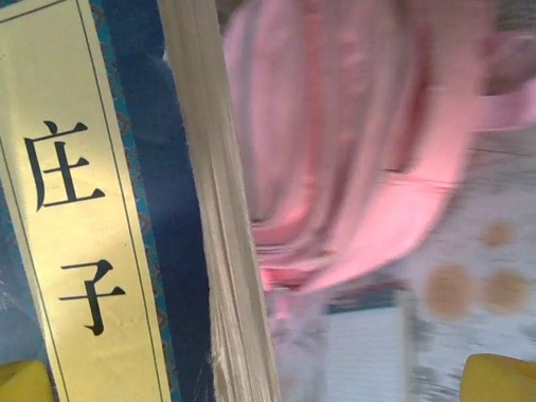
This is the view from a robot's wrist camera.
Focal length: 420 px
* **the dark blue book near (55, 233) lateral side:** left
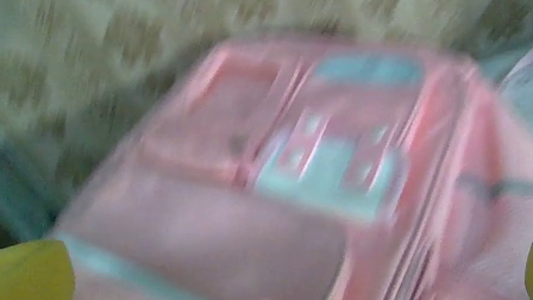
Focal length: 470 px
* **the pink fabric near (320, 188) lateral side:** right
